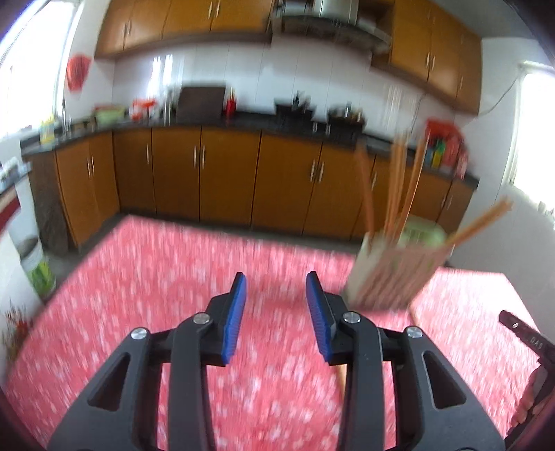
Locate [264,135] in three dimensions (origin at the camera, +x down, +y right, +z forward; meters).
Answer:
(-0.554, -0.074, 1.211)

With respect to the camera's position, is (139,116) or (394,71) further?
(139,116)

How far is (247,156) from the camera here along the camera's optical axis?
1.280 metres

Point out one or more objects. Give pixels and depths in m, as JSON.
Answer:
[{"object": "chopsticks", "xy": [398, 187], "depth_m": 0.176}, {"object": "bench", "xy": [145, 278], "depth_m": 0.289}]

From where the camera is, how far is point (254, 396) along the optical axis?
0.178m

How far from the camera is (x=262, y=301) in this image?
30.1 centimetres

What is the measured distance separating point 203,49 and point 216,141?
1076 mm

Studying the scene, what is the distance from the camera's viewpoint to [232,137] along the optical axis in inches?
47.79

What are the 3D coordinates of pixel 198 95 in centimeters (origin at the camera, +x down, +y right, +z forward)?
(-111.7, -67.0, 148.3)

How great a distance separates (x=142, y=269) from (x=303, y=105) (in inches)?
52.00

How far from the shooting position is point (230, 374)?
196 mm

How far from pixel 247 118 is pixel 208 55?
2.514 feet

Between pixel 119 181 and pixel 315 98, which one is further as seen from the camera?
pixel 315 98

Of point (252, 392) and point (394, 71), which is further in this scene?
point (394, 71)

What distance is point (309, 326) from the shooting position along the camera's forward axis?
0.901ft

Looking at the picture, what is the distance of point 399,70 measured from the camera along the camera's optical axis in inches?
44.81

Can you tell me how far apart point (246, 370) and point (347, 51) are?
2126 millimetres

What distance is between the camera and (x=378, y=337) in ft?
0.205
